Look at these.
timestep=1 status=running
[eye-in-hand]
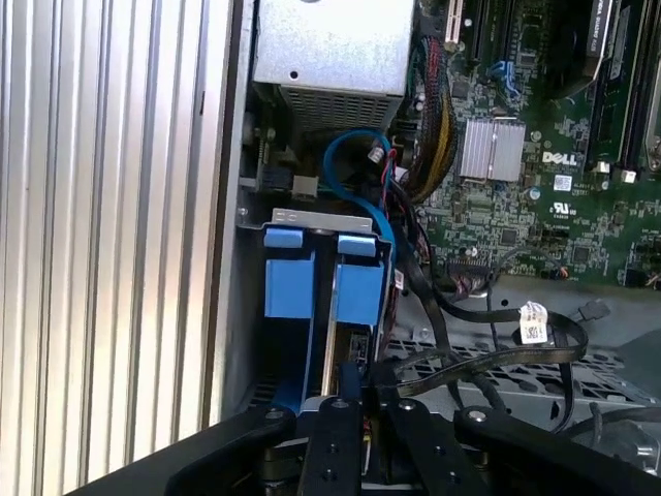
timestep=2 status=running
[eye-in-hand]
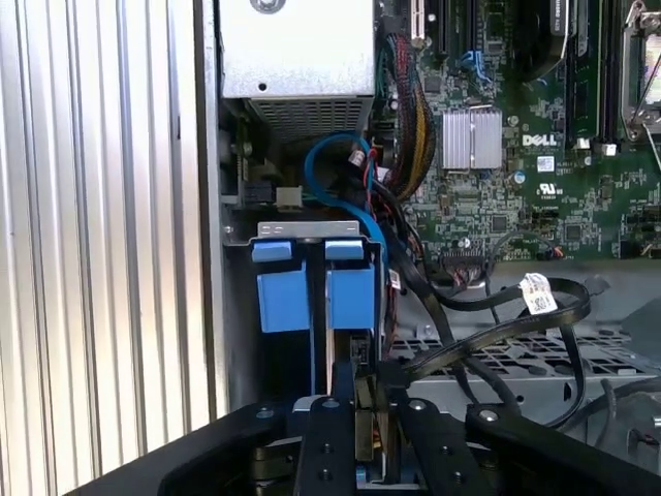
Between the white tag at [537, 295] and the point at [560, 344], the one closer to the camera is the white tag at [537, 295].
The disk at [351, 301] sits 7.1 in from the camera.
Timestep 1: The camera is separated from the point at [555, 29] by 11.0 in.
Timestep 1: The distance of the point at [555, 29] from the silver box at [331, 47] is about 8.1 in.
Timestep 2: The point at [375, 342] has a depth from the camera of 7.4 in.
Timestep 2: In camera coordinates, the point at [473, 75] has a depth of 11.9 in.
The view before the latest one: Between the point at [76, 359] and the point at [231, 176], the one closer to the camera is the point at [231, 176].
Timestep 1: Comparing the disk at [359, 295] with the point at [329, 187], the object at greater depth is the point at [329, 187].
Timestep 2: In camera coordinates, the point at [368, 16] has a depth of 6.4 in.
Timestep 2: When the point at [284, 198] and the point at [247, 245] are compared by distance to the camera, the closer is the point at [247, 245].
